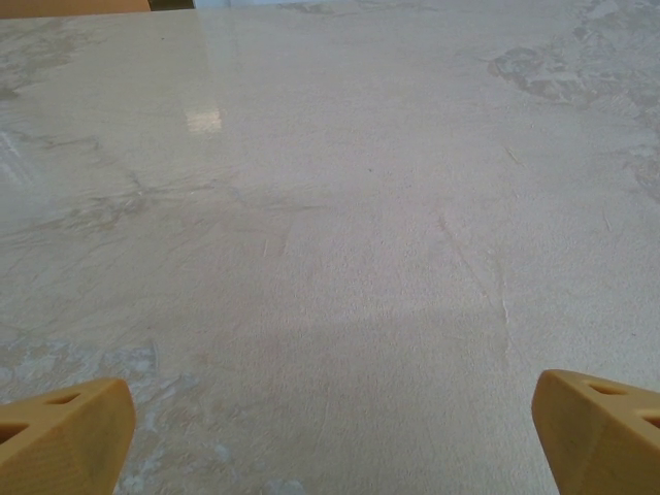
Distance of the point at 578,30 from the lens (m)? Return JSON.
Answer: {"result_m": 0.345}
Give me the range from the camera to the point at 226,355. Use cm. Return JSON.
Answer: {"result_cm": 16.7}
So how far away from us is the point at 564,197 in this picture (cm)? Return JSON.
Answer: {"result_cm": 22.2}
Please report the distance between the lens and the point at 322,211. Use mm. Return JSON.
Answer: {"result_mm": 216}
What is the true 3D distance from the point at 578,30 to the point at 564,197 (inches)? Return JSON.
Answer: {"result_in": 8.6}
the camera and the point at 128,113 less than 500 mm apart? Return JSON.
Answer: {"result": true}
